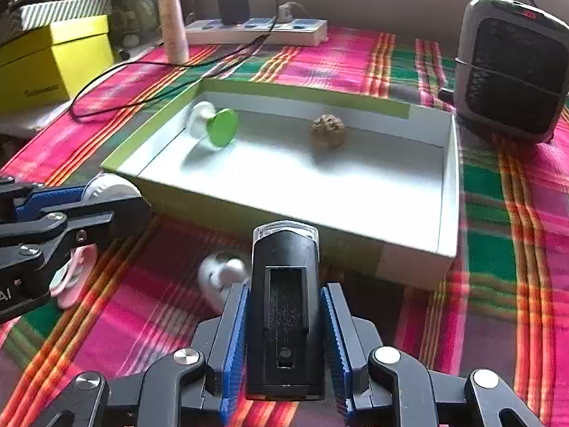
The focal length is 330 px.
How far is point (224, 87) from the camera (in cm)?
30.4
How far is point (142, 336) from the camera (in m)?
0.166
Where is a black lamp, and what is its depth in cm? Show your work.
Location: (285, 307)
Edge pixels: (247, 311), (320, 311)
Apparent size = 320 − 247 = 73 px
Physical size ≈ 2.4 cm
Depth = focal length × physical size ÷ apparent size = 330 × 2.4 ÷ 73 = 10.8 cm
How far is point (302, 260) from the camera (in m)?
0.116
